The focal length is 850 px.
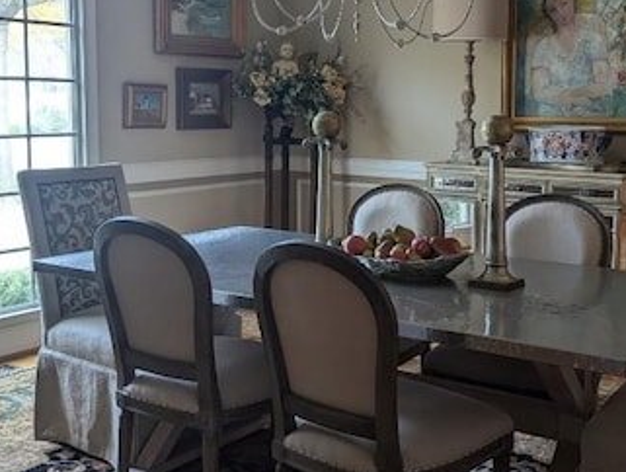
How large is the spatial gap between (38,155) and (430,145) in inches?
88.7

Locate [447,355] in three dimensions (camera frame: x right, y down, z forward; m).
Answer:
(0.46, 0.41, 2.93)

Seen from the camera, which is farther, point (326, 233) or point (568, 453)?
point (326, 233)

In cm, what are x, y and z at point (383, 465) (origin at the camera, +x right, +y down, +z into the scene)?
(17, 53, 202)

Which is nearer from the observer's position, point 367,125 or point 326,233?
point 326,233

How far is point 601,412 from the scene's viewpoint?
2.26 meters

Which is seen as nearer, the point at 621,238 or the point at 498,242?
the point at 498,242

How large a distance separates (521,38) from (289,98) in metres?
1.48

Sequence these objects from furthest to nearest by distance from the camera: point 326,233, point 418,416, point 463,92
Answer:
point 463,92 → point 326,233 → point 418,416

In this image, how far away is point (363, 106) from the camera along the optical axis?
551cm

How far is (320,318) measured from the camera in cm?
203

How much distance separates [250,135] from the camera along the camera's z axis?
5.71 metres

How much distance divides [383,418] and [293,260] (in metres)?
0.42

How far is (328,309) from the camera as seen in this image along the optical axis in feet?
6.58

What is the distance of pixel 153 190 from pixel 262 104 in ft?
2.76

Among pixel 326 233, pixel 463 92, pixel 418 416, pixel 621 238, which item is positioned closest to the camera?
pixel 418 416

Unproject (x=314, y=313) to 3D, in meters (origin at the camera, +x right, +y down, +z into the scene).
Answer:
(0.01, 0.18, 2.04)

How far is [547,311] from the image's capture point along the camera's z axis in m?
2.24

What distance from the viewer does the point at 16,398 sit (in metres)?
3.85

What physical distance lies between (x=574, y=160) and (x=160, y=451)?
2.53 m

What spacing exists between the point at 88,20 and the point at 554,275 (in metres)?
3.04

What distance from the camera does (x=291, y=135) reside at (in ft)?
18.6

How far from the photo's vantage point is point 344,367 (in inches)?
80.0
